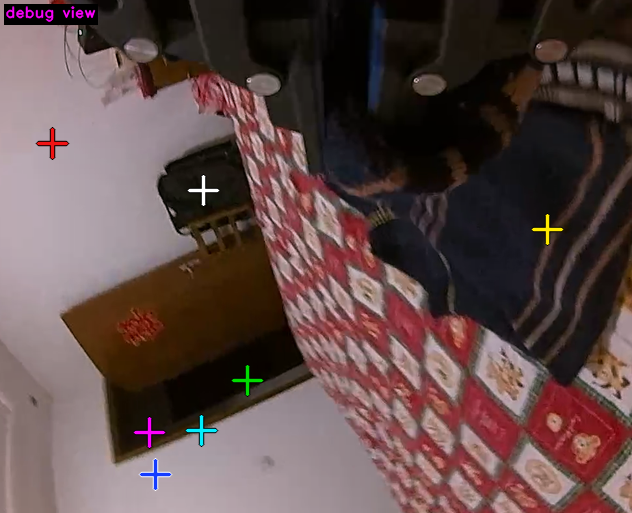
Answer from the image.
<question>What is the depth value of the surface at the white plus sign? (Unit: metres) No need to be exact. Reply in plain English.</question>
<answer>Its depth is about 2.5 meters.</answer>
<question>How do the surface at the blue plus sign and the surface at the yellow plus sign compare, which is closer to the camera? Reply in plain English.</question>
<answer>It looks like the surface at the yellow plus sign is nearer.</answer>
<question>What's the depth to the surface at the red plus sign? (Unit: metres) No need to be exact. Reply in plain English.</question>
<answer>Approximately 1.9 meters.</answer>
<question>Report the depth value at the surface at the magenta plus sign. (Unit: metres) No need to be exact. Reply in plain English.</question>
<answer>2.8 meters from the camera.</answer>
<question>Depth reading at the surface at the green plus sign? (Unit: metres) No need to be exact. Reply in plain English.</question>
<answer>Its depth is about 4.2 meters.</answer>
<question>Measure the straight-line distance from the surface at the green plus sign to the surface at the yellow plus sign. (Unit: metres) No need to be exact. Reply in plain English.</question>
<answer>Just about 4.4 meters.</answer>
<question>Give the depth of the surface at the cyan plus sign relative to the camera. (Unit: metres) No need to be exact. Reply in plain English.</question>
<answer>The camera is 2.4 meters from the surface at the cyan plus sign.</answer>
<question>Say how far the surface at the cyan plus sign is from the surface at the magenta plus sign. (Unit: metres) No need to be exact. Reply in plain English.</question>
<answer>Looks like 0.7 meters.</answer>
